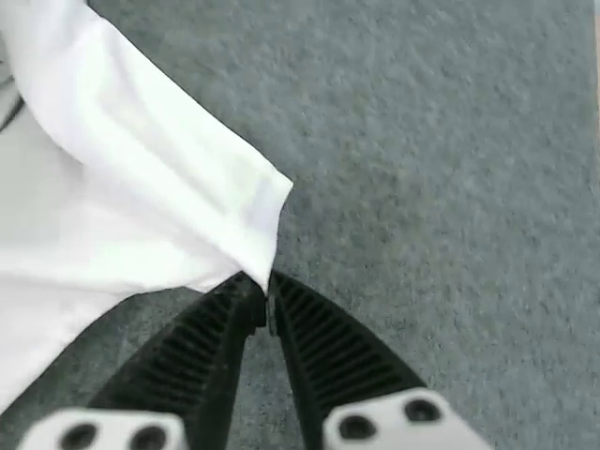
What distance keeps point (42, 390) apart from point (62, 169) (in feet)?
0.321

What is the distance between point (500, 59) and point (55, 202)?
0.357 meters

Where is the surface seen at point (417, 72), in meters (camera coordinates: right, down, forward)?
(0.094, -0.112, 0.328)

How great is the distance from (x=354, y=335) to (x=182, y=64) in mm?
205

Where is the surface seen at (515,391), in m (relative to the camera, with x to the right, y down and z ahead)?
(0.163, 0.128, 0.316)

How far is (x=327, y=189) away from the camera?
0.273m

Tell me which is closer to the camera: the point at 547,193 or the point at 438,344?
the point at 438,344

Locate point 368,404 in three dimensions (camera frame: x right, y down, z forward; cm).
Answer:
(1.4, 3.4, 7.9)

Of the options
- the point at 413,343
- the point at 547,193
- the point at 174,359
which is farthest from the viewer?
the point at 547,193

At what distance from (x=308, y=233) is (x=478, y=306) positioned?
0.488 feet

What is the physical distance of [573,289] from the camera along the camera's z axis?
0.355m

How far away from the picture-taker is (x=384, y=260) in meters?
0.282

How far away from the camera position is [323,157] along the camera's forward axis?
0.277m

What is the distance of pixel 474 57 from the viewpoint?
1.163 ft

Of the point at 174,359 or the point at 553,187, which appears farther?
the point at 553,187

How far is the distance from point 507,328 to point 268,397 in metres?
0.197

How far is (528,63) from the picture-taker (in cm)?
37.8

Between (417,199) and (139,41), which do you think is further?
(417,199)

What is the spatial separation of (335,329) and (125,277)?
113 mm

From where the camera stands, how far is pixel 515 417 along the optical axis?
312 mm

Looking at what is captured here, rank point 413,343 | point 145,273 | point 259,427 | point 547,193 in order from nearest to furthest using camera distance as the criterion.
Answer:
1. point 145,273
2. point 259,427
3. point 413,343
4. point 547,193

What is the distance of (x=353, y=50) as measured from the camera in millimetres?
307

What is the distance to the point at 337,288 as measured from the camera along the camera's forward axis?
0.864 feet
